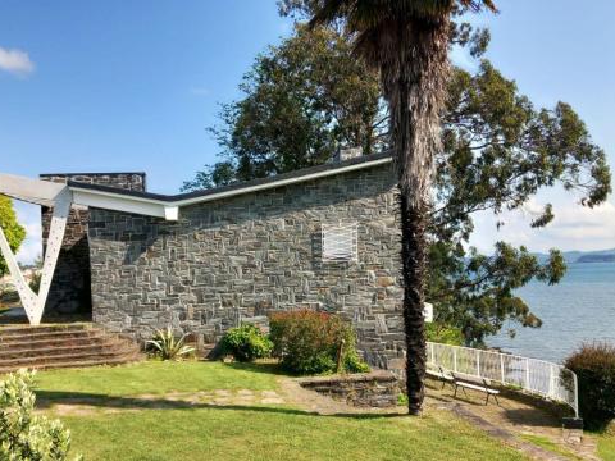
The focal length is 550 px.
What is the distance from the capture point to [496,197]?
86.8ft

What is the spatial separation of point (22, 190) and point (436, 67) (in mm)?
11460

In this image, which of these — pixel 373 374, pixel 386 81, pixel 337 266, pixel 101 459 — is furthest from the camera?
pixel 337 266

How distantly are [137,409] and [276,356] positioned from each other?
17.8ft

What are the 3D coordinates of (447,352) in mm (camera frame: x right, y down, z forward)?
(4435, 3880, 17774)

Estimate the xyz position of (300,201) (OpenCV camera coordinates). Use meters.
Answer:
(-0.20, -0.79, 15.13)

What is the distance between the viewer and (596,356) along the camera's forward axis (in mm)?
14404

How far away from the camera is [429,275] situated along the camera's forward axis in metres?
26.7

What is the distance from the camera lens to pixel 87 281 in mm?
18590

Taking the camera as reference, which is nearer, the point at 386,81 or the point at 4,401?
the point at 4,401

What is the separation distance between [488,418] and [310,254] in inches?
233

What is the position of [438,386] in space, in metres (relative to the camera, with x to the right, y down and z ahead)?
(3.98, 4.73, 17.01)

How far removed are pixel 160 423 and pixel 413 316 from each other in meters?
4.67

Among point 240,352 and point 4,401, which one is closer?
point 4,401

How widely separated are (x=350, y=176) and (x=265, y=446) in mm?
8740

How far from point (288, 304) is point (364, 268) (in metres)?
2.27

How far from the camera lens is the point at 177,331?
14942 mm

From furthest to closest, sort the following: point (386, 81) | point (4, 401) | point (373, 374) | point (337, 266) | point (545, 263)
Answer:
point (545, 263), point (337, 266), point (373, 374), point (386, 81), point (4, 401)

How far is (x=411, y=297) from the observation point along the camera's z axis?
9.92m

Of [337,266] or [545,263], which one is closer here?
[337,266]

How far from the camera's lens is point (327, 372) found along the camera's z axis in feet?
42.9

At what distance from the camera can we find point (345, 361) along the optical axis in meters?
13.6

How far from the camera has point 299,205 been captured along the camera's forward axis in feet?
49.6
